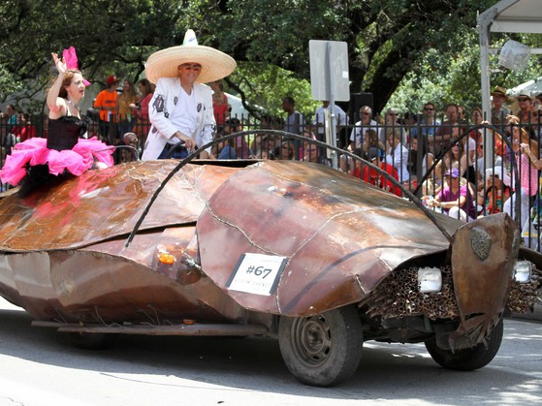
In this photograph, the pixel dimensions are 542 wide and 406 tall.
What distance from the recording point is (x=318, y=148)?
14111 millimetres

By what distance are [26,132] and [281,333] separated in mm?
10863

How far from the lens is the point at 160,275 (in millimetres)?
6928

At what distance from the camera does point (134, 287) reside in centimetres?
711

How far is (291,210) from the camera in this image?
6.68 metres

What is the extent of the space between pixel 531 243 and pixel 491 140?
1.51 metres

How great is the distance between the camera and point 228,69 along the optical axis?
10.4 m

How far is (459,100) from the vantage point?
128 ft

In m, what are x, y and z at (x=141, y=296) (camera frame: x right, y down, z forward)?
(-0.85, 0.62, 7.12)

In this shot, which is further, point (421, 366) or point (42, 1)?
point (42, 1)

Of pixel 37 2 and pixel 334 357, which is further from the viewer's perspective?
pixel 37 2

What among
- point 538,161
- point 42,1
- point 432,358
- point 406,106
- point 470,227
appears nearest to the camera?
point 470,227

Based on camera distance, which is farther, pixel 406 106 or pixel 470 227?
pixel 406 106

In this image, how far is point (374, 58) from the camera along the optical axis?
27.8 meters

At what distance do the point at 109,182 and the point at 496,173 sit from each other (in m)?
6.20

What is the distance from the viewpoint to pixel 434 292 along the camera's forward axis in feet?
20.2

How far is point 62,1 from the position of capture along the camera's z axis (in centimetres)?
2113

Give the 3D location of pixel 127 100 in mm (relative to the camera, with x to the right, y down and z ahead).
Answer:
(-2466, -1766, 18648)

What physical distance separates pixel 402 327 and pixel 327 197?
0.97 meters

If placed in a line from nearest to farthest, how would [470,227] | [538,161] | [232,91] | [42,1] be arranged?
[470,227]
[538,161]
[42,1]
[232,91]

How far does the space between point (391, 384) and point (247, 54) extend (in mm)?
13126

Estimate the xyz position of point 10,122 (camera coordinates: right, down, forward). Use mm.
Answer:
(-4111, -1268, 17096)

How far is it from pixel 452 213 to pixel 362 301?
6.81 metres
